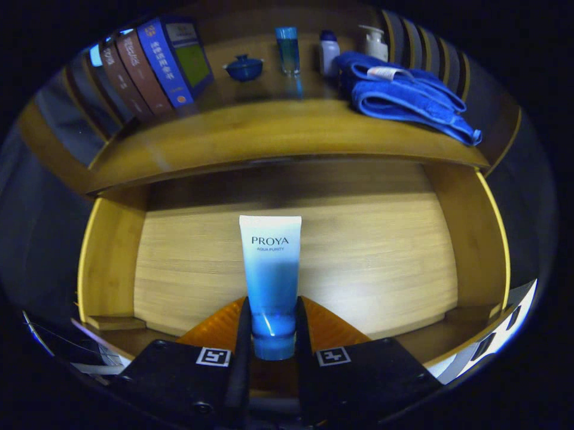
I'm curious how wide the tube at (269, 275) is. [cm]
about 3.5 cm

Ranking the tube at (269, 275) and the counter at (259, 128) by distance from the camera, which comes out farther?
the counter

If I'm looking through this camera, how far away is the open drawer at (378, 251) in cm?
about 22.0 cm

